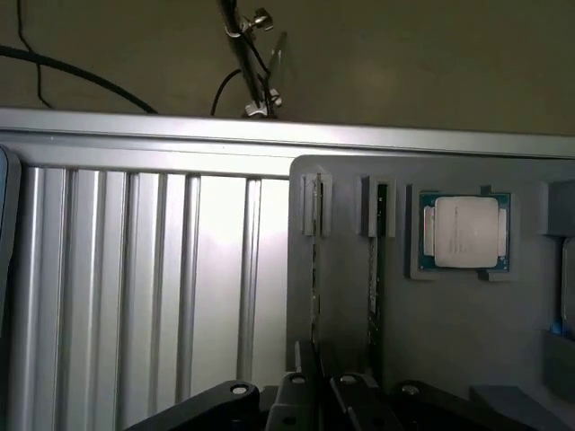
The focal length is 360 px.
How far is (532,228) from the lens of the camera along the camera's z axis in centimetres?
21.8

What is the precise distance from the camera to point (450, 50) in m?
1.090

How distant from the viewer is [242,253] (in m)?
0.233

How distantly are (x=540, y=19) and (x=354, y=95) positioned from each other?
2.077ft

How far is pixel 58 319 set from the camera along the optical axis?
230 mm

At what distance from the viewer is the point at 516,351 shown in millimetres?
219

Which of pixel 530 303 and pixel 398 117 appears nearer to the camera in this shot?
pixel 530 303

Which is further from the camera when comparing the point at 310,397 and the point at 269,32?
the point at 269,32

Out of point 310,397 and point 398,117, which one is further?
point 398,117

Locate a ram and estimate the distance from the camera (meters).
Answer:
(314, 269), 0.216 meters

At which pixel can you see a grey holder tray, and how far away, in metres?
(449, 332), 0.219 metres

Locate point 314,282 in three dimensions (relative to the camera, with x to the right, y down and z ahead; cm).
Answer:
(1.7, 3.8, 21.5)

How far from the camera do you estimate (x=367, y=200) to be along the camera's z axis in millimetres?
204

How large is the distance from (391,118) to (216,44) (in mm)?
586

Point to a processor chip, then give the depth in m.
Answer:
[463, 232], 0.206 m

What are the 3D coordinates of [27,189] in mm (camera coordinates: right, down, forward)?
(-170, -20, 229)

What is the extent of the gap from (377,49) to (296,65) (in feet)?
0.849

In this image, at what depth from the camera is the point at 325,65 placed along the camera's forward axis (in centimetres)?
108.6

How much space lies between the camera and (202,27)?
109.0 centimetres

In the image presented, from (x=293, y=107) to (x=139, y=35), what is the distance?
0.532 metres
